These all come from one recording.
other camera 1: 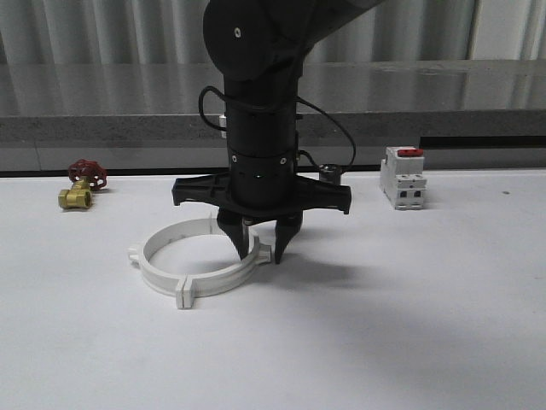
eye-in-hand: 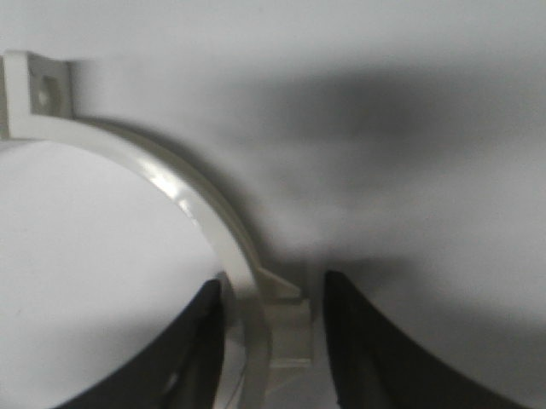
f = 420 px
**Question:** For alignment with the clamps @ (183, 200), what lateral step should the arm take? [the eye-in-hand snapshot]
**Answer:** 24 millimetres to the left.

